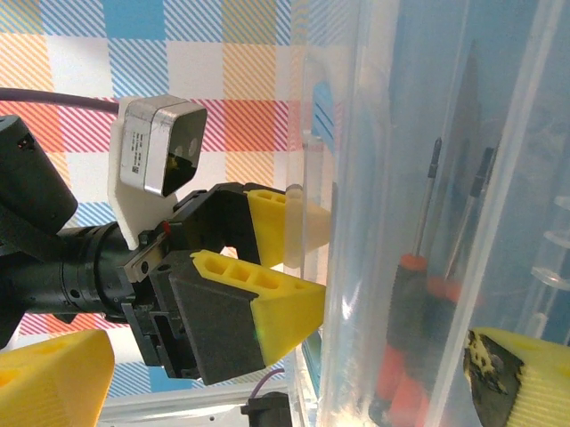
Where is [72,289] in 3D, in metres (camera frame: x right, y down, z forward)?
(-0.119, 0.043, 0.199)

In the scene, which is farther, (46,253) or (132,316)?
(46,253)

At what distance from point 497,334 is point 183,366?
140 mm

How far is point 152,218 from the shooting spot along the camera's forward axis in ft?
0.635

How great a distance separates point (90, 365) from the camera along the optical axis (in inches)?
3.29

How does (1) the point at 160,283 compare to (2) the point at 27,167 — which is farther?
(2) the point at 27,167

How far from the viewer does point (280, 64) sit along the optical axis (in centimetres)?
58.2

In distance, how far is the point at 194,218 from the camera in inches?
7.99

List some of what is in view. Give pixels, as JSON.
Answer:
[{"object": "clear lid", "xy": [374, 178]}]

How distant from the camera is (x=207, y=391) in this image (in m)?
0.711

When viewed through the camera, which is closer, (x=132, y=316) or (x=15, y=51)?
(x=132, y=316)

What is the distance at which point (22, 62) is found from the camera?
521 mm

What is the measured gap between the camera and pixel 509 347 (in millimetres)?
76

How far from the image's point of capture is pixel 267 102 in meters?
0.599

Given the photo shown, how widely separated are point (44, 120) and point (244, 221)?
48.9cm

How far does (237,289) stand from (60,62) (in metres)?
0.567

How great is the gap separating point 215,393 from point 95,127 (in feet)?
1.817

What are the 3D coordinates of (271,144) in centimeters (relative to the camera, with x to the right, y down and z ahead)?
(-1.7, -12.5, 62.2)
